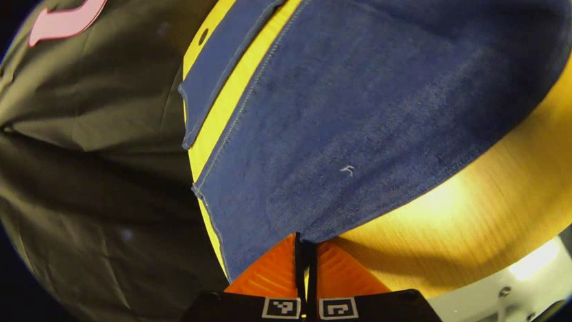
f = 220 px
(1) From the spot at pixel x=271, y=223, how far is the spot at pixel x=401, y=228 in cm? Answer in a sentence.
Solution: The distance of the spot at pixel x=271, y=223 from the spot at pixel x=401, y=228 is about 10.5 centimetres.
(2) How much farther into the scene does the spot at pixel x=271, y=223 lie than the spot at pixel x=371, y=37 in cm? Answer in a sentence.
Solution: Relative to the spot at pixel x=371, y=37, the spot at pixel x=271, y=223 is further back by 6.4 centimetres.
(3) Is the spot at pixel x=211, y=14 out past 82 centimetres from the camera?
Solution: Nope
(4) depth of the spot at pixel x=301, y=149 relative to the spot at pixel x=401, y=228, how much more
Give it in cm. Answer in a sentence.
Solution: The front-to-back separation from the spot at pixel x=401, y=228 back to the spot at pixel x=301, y=149 is 5.2 centimetres.
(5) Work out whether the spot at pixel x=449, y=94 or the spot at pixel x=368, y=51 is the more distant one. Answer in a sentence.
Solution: Of the spot at pixel x=449, y=94 and the spot at pixel x=368, y=51, the more remote from the camera is the spot at pixel x=368, y=51.
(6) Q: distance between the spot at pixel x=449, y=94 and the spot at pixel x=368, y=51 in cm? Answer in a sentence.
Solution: In the real scene, the spot at pixel x=449, y=94 and the spot at pixel x=368, y=51 are separated by 6.2 centimetres, point to point.
